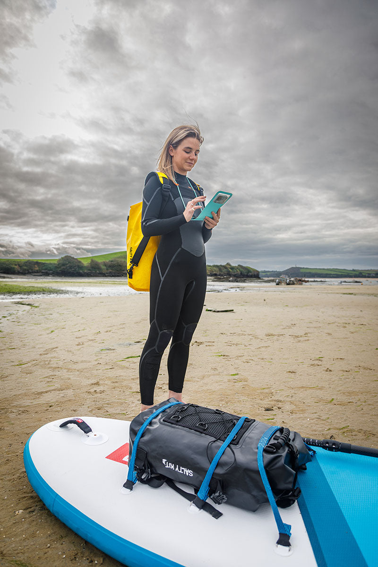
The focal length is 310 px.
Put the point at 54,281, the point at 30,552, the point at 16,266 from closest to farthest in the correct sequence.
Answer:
1. the point at 30,552
2. the point at 54,281
3. the point at 16,266

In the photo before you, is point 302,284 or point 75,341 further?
point 302,284

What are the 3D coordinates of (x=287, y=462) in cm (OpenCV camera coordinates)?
(49, 89, 152)

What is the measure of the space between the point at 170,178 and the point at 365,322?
6.97 metres

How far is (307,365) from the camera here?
4352 mm

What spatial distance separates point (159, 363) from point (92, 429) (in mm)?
665

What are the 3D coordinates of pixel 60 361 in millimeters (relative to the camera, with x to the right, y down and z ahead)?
(-1920, 1166, 4562)

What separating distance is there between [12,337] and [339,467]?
20.4ft

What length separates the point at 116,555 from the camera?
4.41ft

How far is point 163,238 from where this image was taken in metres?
2.48

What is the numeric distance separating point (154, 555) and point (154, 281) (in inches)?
64.5

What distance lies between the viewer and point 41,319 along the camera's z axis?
8.23 m

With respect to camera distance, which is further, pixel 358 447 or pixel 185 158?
pixel 185 158

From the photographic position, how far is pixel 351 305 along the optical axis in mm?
11508

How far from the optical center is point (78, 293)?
54.1 feet

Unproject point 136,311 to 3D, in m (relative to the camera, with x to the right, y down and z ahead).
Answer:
(-1.65, 0.87, 9.61)

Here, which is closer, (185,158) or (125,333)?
(185,158)

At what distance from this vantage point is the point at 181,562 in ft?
4.02

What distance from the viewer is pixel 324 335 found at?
614cm

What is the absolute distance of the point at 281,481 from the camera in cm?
141

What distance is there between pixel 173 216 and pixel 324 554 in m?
2.14

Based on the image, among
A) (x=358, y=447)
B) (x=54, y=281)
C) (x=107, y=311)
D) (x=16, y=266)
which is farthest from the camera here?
(x=16, y=266)

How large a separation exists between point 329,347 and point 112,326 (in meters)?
4.71
